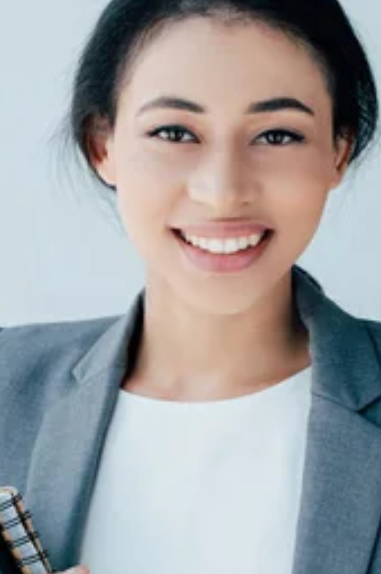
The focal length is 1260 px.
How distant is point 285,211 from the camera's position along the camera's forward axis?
0.89 m

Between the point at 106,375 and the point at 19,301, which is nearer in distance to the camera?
the point at 106,375

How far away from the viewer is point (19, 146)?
133 inches

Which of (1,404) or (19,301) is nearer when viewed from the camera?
(1,404)

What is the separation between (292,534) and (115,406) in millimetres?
177

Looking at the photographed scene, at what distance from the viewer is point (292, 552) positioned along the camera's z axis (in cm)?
89

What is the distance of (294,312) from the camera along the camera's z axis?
40.3 inches

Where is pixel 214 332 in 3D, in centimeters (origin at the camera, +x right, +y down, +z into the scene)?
(2, 4, 97)

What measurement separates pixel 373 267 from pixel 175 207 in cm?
251

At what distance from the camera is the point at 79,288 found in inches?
135

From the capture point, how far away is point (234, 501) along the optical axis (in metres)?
0.92

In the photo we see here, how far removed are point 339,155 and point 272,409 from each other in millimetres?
208

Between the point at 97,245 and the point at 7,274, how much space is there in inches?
10.1

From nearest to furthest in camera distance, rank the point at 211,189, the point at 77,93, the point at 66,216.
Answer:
1. the point at 211,189
2. the point at 77,93
3. the point at 66,216

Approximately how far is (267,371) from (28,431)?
192 millimetres

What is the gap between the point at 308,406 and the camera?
951 mm

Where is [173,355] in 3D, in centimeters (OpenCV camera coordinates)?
(-1, 5, 100)

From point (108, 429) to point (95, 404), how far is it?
2 cm

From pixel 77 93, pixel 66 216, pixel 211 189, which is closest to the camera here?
pixel 211 189

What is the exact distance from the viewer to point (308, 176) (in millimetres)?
894

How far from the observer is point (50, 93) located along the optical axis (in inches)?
132

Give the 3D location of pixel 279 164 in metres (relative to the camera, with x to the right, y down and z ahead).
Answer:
(0.06, -0.09, 0.88)
